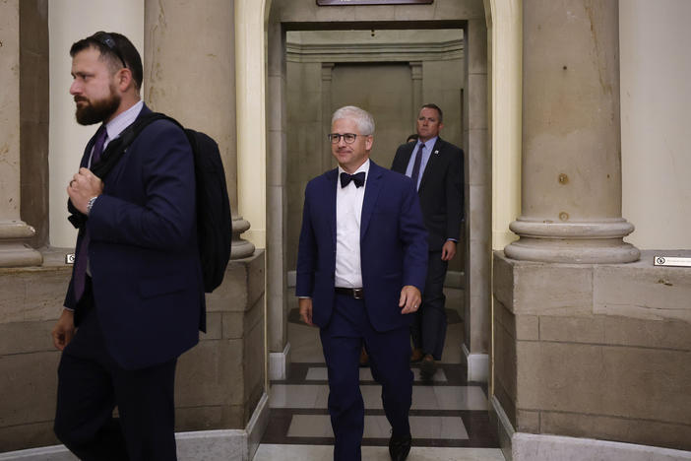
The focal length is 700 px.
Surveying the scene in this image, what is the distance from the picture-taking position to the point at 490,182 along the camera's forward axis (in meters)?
4.72

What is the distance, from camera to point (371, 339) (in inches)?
137

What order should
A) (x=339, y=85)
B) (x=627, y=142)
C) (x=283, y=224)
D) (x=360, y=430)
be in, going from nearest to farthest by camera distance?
(x=360, y=430)
(x=627, y=142)
(x=283, y=224)
(x=339, y=85)

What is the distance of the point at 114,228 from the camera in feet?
6.78

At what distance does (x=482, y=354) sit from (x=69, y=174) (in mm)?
3365

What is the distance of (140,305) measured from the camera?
2.14 m

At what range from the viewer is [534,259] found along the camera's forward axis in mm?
3811

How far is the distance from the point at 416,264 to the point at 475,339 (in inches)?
93.2

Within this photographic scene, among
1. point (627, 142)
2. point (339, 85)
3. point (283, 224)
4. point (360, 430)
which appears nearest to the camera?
point (360, 430)

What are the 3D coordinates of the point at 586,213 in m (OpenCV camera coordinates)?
(1.32, -0.09, 3.85)

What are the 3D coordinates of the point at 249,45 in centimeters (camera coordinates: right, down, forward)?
(-63, -121, 459)

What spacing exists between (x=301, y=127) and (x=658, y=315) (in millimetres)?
8186

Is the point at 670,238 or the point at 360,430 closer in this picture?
the point at 360,430

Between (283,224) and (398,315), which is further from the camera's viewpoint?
(283,224)

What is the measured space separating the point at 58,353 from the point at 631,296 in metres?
2.99

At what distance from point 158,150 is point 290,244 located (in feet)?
29.0

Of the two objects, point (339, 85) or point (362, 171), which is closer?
point (362, 171)

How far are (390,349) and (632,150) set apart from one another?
7.02ft

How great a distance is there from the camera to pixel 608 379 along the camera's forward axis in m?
3.62

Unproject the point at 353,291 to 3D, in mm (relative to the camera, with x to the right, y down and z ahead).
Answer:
(41, 298, 3436)

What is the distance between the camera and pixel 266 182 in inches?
183

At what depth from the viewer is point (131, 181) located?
2.19 m

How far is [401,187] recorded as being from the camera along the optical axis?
139 inches
